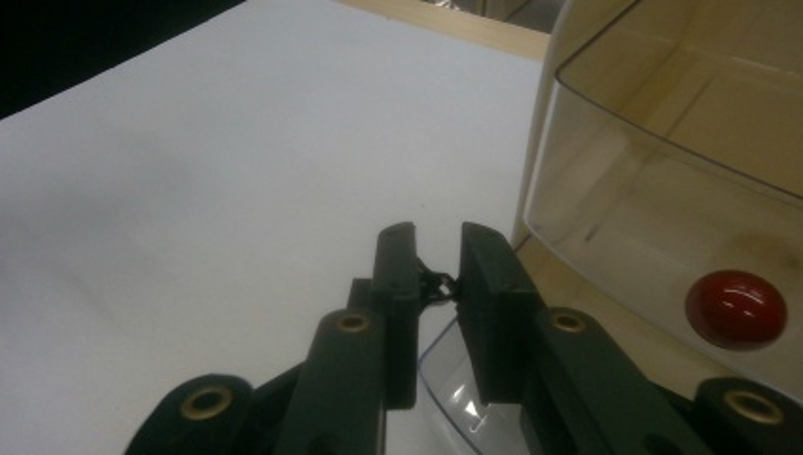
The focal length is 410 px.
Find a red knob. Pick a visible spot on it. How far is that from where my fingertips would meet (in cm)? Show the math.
Where the fingertips would meet: pixel (433, 251), depth ≈ 11.2 cm
Red knob: pixel (737, 308), depth ≈ 8.5 cm
Forward = object depth − fingertip depth = 8.5 − 11.2 = -2.7 cm
Right of the fingertips ≈ 6.1 cm
Down from the fingertips ≈ 1.0 cm
Distance = √(forward² + right² + down²) = √((-2.7)² + 6.1² + 1.0²) = 6.7 cm
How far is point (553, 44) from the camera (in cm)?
10.4
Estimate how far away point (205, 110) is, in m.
0.392
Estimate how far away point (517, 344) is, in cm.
7.5
